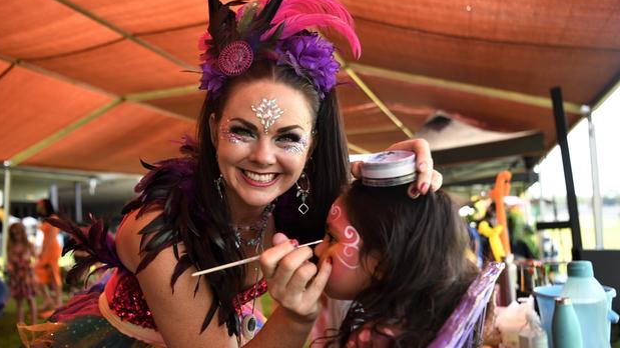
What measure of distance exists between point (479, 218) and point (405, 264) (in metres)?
2.60

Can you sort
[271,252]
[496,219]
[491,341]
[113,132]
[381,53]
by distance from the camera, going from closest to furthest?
[271,252] < [491,341] < [496,219] < [381,53] < [113,132]

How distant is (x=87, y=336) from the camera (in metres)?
1.57

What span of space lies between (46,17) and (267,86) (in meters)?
2.97

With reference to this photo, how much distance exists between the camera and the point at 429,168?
44.2 inches

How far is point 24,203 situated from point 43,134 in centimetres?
490

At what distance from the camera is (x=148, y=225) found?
49.4 inches

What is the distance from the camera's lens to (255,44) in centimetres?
136

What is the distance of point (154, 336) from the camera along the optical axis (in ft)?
4.92

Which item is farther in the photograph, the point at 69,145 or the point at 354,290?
the point at 69,145

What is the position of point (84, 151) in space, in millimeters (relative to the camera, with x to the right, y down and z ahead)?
(-3297, -330, 7907)

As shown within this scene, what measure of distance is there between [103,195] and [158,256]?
44.1 feet

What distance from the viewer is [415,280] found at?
1.09 meters

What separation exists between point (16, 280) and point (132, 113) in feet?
7.94

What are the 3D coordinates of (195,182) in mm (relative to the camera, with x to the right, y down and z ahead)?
(-301, 22, 1429)

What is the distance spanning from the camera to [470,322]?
3.32 feet

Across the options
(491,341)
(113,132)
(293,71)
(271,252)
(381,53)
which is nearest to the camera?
(271,252)

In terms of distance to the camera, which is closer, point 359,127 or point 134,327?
point 134,327

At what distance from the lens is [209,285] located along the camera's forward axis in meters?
1.31

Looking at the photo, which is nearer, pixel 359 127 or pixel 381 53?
pixel 381 53

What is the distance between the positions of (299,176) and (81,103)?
5.29 metres

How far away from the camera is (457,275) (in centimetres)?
113

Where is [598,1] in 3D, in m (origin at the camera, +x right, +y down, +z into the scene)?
(1.33, -0.80, 2.51)
